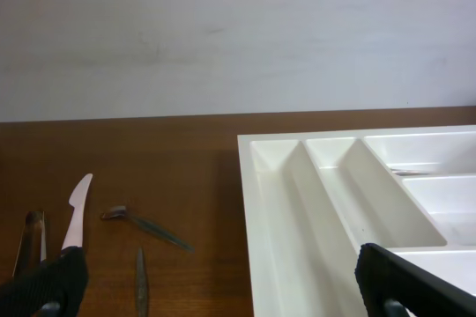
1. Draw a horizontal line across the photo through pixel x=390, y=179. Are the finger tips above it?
no
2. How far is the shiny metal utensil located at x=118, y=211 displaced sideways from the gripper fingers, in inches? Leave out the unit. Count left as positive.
+5.3
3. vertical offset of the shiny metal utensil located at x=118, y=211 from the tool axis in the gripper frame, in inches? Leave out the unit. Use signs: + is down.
+5.8
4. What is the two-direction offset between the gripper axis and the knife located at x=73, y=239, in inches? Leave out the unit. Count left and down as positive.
+6.8, +6.1
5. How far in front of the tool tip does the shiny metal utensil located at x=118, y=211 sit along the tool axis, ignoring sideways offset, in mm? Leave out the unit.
225
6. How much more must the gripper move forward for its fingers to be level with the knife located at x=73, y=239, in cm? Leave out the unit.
18.2
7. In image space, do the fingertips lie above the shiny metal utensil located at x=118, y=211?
no
